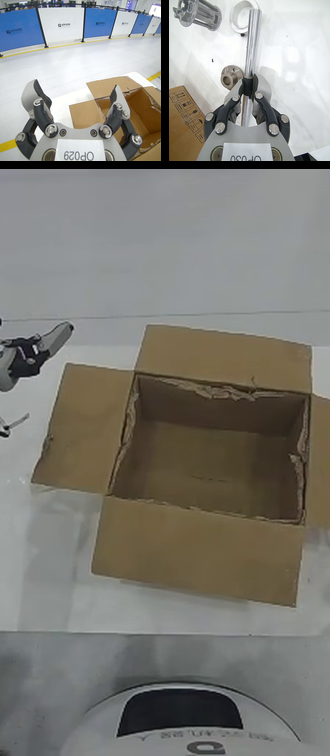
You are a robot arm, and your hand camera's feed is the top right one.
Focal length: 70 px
Could you estimate how far point (202, 27) is from the camera? (in m)
0.157

Could you estimate how far the rod near (252, 45) is from the camera? (in m)
0.092

Could you estimate how far point (194, 56) is from the camera? (in m)
0.198

Could you estimate how far point (191, 87) is from the camera? (in m)
0.252

Could you estimate how far point (187, 152) is from the camera? (in m)
0.172

